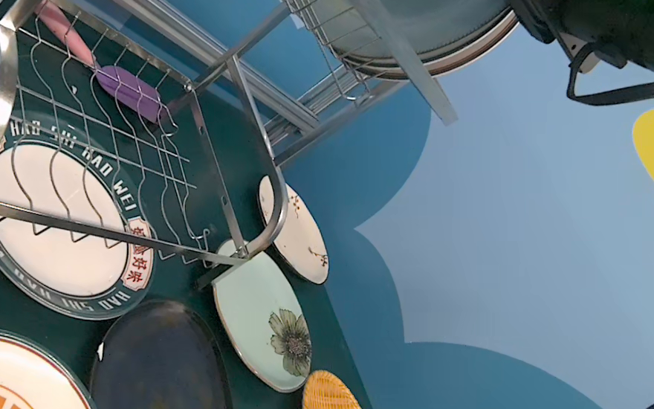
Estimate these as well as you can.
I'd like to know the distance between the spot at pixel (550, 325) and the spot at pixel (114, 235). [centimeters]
69.8 centimeters.

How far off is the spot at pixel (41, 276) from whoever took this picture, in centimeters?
38.0 centimeters.

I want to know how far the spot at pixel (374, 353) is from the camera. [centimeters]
93.0 centimeters.

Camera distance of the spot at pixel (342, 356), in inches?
33.3 inches.

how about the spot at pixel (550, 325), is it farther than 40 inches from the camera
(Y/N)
N.

